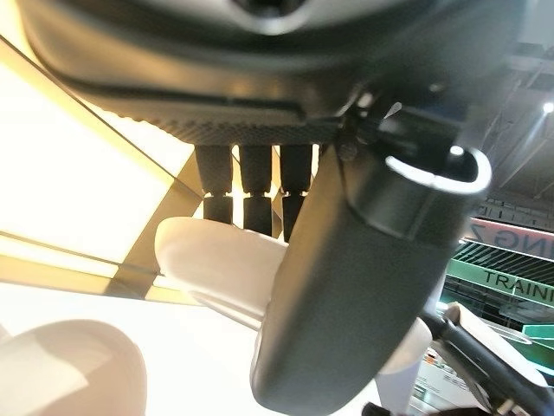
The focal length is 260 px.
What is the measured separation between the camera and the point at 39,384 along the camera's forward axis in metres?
0.251

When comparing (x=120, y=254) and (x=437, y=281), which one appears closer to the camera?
(x=437, y=281)

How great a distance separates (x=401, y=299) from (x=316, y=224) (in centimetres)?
2.8

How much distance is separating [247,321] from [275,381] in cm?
3.3

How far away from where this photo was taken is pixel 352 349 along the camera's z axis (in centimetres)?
7.4

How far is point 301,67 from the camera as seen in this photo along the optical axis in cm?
4.9

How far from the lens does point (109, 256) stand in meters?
0.662

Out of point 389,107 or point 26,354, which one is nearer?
point 389,107

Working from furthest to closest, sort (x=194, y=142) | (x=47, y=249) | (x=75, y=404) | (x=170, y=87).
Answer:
1. (x=47, y=249)
2. (x=75, y=404)
3. (x=194, y=142)
4. (x=170, y=87)

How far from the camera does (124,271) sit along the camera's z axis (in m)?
0.696

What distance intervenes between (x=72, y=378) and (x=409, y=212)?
351 mm

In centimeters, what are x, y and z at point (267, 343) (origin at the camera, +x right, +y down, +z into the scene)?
(-0.6, 4.0, 8.4)

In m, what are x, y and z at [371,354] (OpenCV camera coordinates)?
(0.024, 0.039, 0.075)

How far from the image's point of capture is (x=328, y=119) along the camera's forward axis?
2.44 inches

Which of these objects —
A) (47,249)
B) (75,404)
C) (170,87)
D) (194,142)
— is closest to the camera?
(170,87)

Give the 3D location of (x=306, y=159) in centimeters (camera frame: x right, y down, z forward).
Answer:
(0.9, -2.6, 11.8)

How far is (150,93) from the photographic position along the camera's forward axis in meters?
0.052

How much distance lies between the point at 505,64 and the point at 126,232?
784mm

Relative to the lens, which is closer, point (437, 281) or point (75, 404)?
point (437, 281)

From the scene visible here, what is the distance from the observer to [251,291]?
104 millimetres

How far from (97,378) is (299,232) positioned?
305mm

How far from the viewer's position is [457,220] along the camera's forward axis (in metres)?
0.056

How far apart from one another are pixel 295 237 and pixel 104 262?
72.2cm
